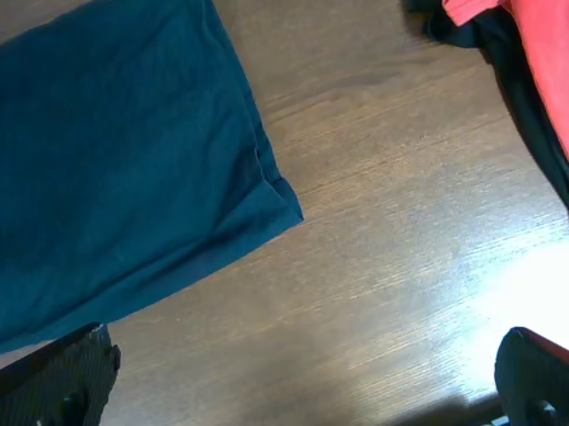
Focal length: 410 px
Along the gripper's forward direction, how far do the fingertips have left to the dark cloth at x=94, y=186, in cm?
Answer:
Approx. 28.6cm
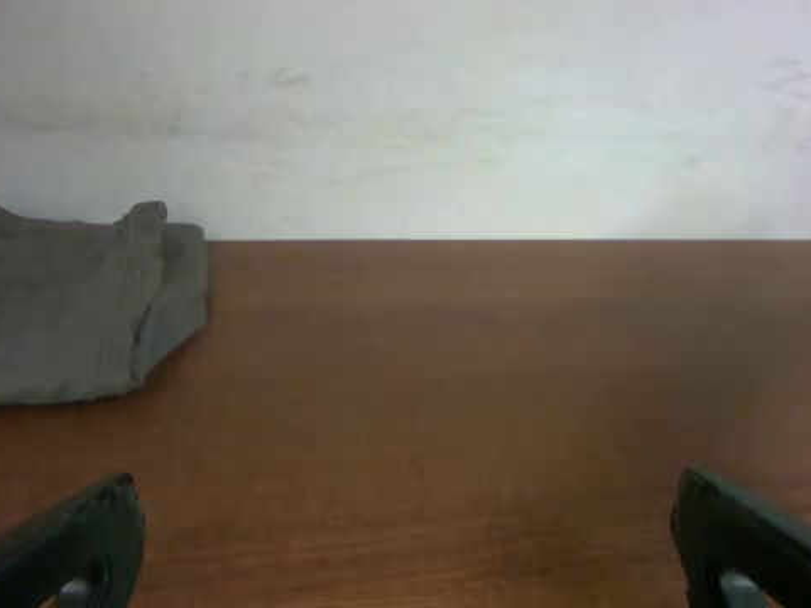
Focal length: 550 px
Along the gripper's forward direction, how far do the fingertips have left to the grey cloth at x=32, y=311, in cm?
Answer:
Approx. 30.0cm
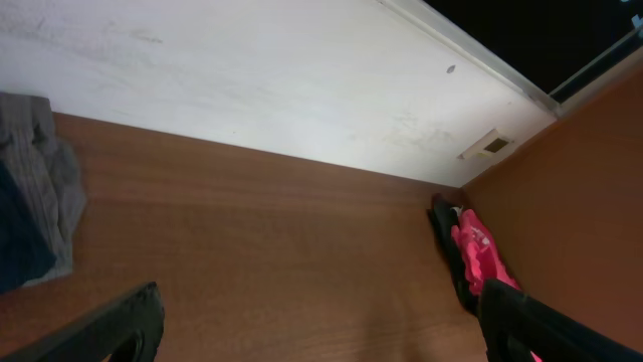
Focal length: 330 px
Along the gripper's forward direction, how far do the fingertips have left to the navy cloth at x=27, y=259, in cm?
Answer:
Approx. 18.4cm
